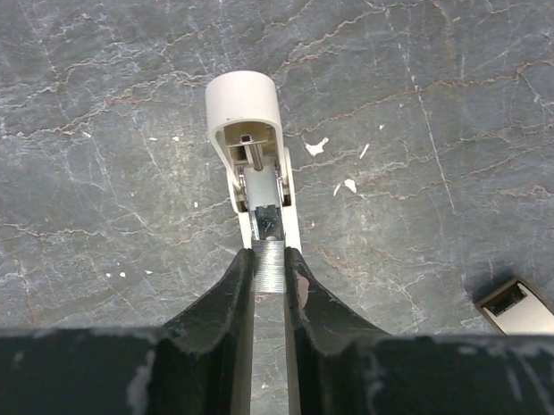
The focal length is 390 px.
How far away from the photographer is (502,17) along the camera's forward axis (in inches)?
6.47

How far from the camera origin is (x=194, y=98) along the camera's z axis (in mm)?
172

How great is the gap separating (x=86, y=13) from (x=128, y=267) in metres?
0.118

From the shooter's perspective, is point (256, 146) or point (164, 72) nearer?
point (256, 146)

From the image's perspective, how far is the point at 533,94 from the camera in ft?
0.574

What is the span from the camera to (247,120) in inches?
4.19

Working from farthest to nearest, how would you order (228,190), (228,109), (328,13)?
(228,190) → (328,13) → (228,109)

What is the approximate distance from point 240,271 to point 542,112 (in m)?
0.160

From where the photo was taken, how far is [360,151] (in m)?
0.181

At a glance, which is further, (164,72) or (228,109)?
(164,72)

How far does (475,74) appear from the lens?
0.563ft

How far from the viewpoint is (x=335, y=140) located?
17.9cm

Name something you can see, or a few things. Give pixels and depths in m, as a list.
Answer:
- stapler (247, 128): 0.116 m

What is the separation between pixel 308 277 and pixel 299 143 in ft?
0.274

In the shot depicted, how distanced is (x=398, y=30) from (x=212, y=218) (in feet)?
0.391

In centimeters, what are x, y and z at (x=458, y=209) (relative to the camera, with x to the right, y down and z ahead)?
(9.0, 0.1, 19.2)

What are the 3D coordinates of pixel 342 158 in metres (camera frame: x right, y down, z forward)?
(0.031, -0.023, 0.182)

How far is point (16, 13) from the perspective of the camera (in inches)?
6.25
